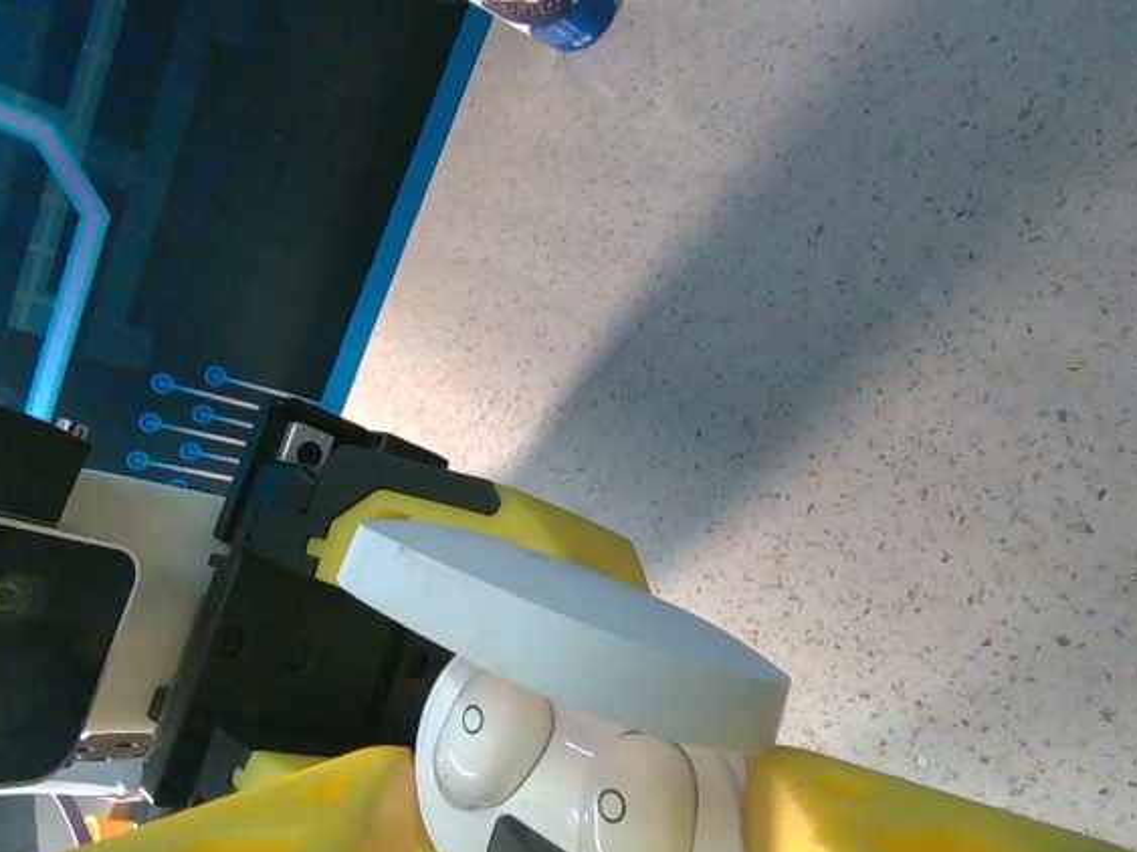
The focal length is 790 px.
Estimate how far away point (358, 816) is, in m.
0.073
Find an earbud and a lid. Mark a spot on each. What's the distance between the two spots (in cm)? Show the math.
Earbud: at (639, 782), depth: about 9.6 cm
Lid: at (572, 634), depth: about 8.1 cm
Offset in the image plane: about 2.2 cm
Depth offset = 9.6 - 8.1 = 1.5 cm
Total distance = sqrt(offset in the image plane^2 + depth offset^2) = sqrt(2.2^2 + 1.5^2) = 2.7 cm
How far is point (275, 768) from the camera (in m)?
0.136
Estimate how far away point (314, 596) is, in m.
0.163
